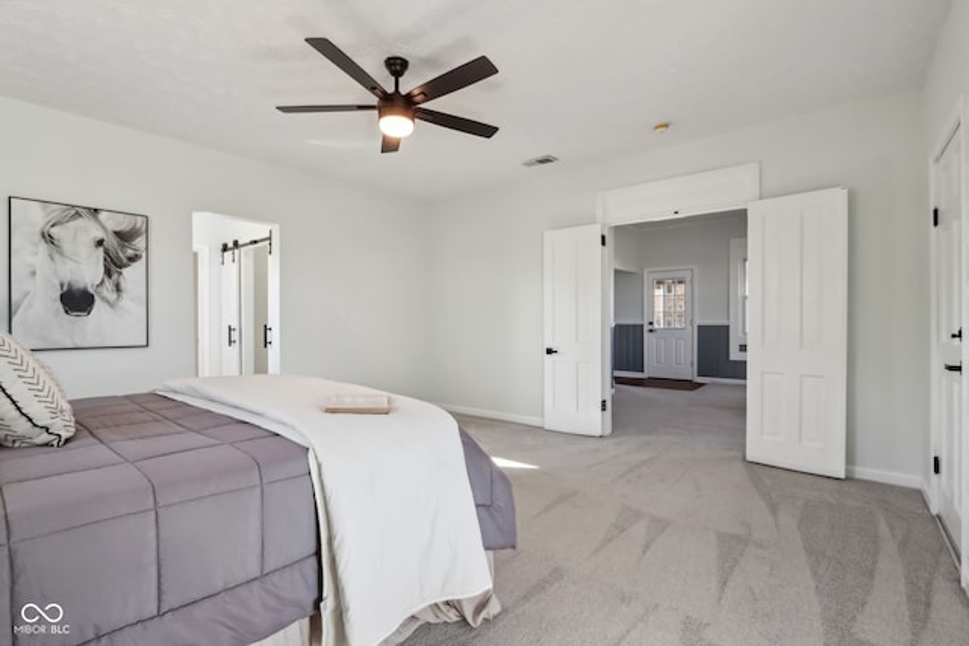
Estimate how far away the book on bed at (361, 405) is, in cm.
179.6
